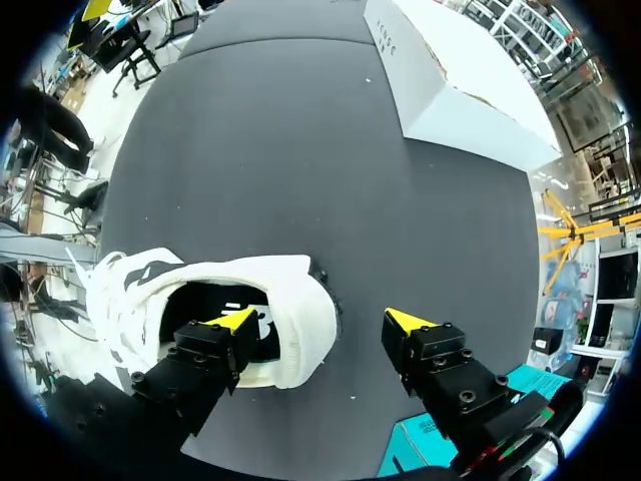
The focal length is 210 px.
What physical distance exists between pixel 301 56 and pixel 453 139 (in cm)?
24.5

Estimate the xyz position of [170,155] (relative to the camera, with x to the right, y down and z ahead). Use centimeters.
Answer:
(-18.7, -10.0, 19.9)

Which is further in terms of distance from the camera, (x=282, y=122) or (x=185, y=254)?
(x=282, y=122)

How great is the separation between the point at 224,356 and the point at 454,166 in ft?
0.958

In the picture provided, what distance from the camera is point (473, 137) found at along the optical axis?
0.192 meters

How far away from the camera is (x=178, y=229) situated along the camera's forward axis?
0.190 m

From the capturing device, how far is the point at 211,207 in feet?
0.642

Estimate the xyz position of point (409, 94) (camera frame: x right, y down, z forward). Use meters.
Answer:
(0.099, -0.161, 0.187)

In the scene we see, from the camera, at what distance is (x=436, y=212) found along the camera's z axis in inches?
8.35

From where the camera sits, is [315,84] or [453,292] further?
[315,84]

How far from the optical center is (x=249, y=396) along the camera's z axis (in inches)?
6.78

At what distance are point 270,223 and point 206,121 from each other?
0.532 ft

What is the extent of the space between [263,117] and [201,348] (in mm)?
235

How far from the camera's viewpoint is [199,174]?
7.84 inches

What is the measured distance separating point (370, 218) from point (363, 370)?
6.18 inches

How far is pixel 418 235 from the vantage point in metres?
0.207

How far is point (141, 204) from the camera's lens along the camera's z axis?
18.9 cm

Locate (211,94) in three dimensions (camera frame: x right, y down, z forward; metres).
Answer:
(-0.151, -0.194, 0.214)

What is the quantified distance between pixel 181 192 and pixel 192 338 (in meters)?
0.191

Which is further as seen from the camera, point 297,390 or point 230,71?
point 230,71

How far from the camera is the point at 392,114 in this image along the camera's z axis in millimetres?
225
